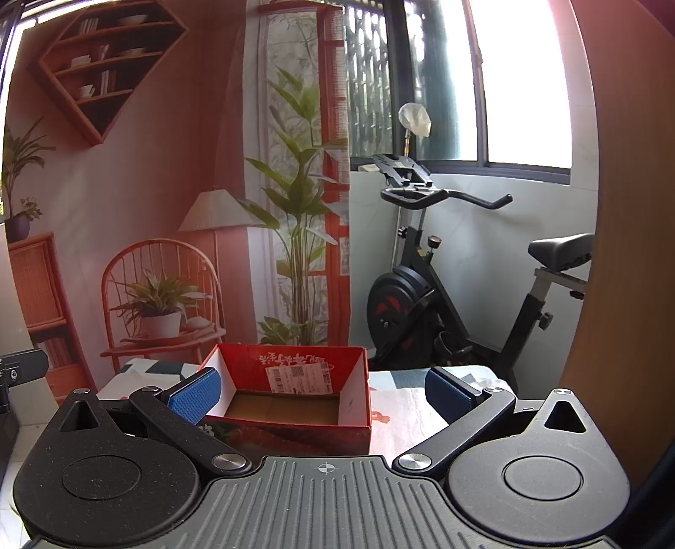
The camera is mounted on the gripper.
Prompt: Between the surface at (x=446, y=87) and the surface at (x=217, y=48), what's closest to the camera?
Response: surface at (x=217, y=48)

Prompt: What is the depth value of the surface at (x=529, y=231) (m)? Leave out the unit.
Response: 0.997

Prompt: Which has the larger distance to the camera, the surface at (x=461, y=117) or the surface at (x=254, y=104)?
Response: surface at (x=461, y=117)

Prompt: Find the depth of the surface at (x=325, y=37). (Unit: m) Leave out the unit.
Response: 0.892

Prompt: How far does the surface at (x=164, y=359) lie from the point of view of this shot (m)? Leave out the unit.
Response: 1.000

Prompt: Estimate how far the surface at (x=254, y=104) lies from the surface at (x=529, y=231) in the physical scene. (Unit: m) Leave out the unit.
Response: 1.090

